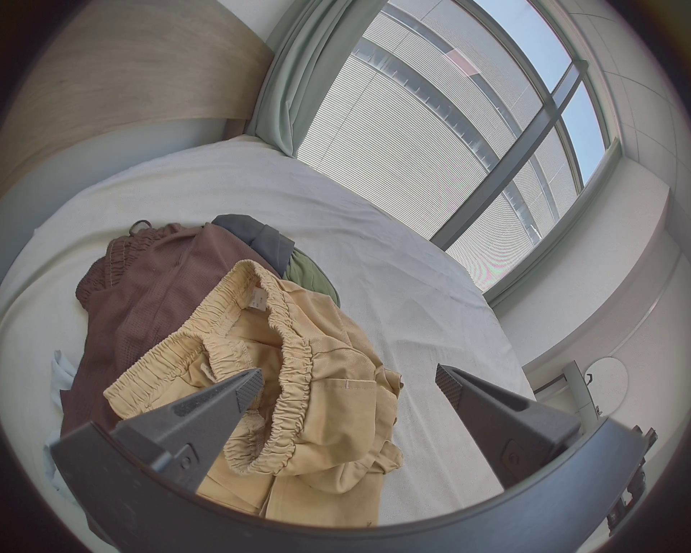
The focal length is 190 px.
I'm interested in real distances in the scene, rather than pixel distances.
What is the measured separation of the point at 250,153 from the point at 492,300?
2362mm

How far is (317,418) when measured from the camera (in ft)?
0.390

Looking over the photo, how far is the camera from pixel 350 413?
12.7cm

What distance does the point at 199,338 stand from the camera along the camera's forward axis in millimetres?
119

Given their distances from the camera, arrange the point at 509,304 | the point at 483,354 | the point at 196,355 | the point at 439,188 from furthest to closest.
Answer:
the point at 509,304 → the point at 439,188 → the point at 483,354 → the point at 196,355

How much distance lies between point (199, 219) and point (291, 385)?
329 mm

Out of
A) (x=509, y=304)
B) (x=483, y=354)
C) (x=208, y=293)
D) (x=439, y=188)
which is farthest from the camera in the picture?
(x=509, y=304)

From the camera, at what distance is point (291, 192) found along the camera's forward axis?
1.846 ft

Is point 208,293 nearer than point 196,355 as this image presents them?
No

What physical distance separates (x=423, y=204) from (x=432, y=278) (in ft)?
2.624

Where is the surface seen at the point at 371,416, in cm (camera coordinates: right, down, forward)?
(2.3, 12.0, 13.6)

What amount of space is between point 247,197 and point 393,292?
1.497ft

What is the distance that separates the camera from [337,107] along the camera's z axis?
0.828 metres

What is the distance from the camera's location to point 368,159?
3.473 ft

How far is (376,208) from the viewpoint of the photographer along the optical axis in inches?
42.36

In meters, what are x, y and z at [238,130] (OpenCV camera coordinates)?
(-0.562, -0.768, 0.740)

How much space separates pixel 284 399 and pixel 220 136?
1.036m

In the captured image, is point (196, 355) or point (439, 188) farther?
point (439, 188)

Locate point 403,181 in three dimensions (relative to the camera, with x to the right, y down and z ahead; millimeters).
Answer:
(405, -661, 1173)

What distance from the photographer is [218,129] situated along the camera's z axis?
58.5 cm

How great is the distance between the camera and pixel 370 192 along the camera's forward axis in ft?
3.977

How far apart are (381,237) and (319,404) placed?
27.37 inches

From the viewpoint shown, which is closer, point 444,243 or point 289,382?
point 289,382
